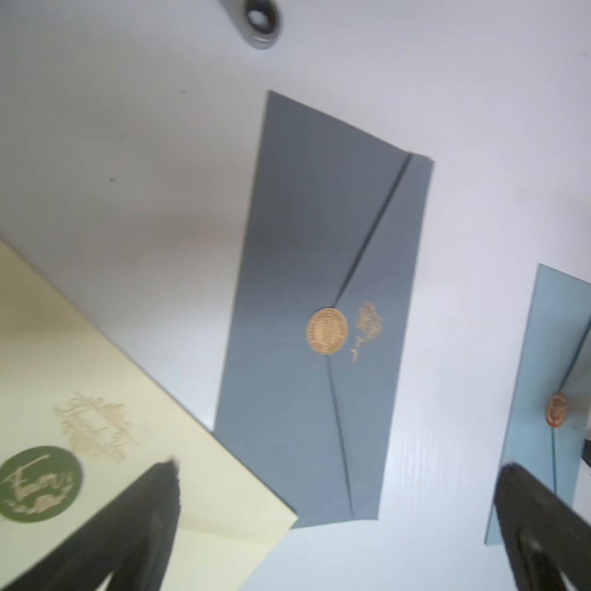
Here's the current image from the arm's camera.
Given the envelope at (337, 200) and the round copper sticker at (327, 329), the object that is smaller in reality is the round copper sticker.
In this shot, the vertical image direction of the round copper sticker with respect to the envelope is down.
